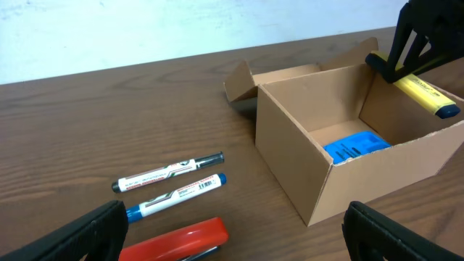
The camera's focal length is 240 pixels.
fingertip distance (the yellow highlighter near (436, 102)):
26.6 cm
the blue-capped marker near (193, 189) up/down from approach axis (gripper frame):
10.8 cm down
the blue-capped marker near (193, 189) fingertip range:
18.5 cm
